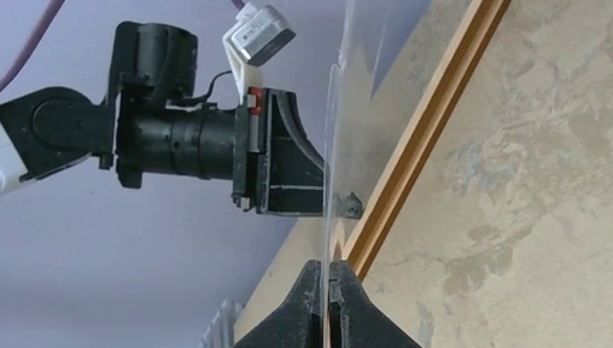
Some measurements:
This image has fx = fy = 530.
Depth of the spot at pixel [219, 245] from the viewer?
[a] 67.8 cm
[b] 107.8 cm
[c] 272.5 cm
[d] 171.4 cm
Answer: a
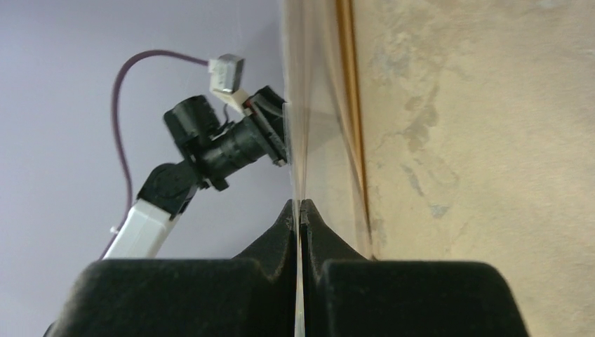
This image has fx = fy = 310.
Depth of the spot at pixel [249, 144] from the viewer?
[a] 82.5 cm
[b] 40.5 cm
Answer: b
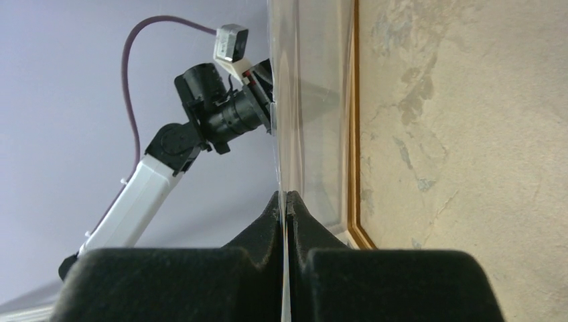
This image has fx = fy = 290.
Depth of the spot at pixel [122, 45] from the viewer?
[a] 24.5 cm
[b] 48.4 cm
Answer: b
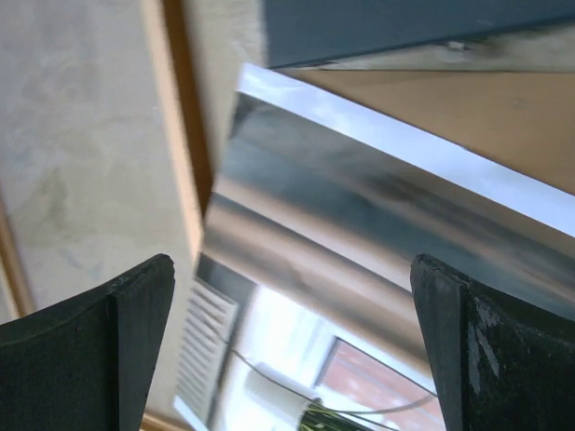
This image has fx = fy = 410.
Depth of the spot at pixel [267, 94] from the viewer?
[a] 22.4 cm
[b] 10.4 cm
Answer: a
